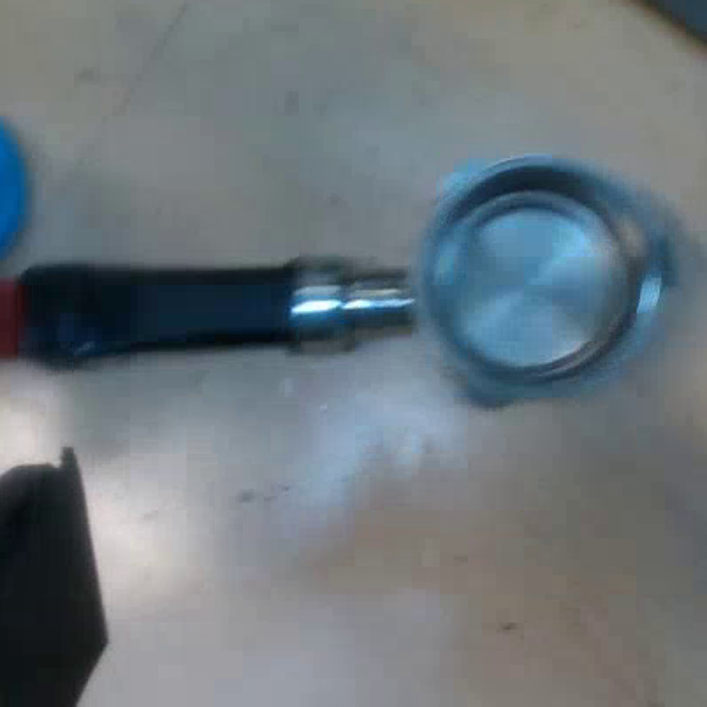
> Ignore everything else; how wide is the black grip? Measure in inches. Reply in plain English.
Just about 0.8 inches.
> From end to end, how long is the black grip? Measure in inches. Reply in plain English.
Looks like 2.6 inches.
